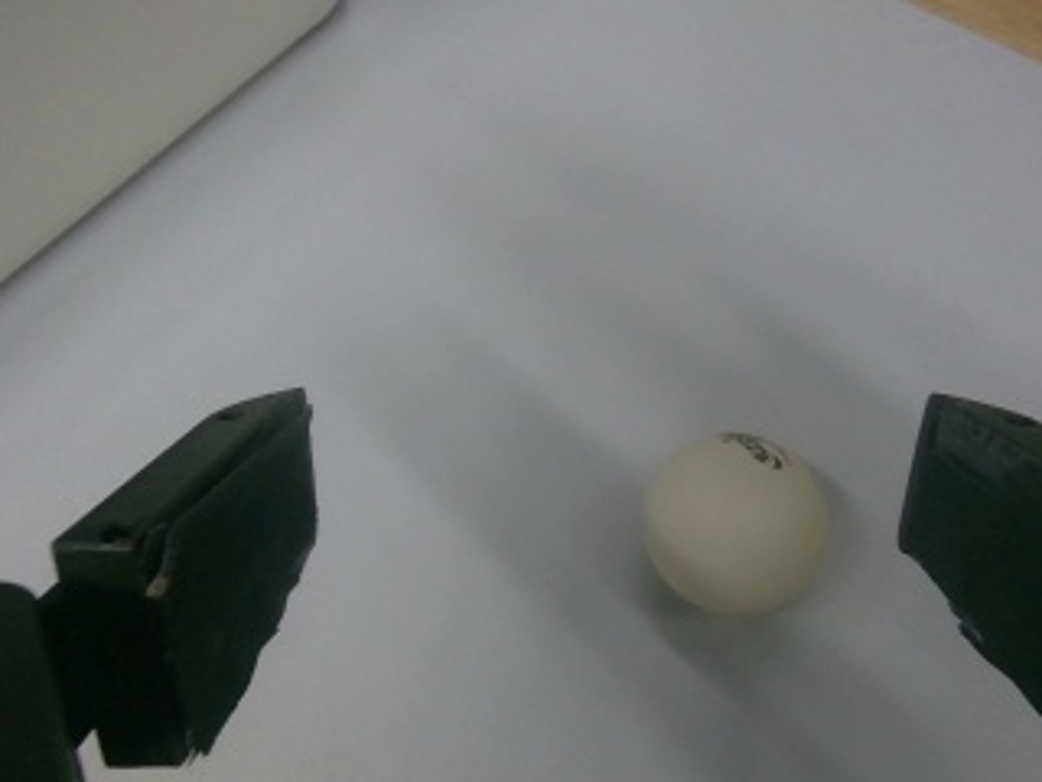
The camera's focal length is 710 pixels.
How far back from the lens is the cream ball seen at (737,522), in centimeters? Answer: 14.3 cm
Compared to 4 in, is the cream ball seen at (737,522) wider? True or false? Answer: false
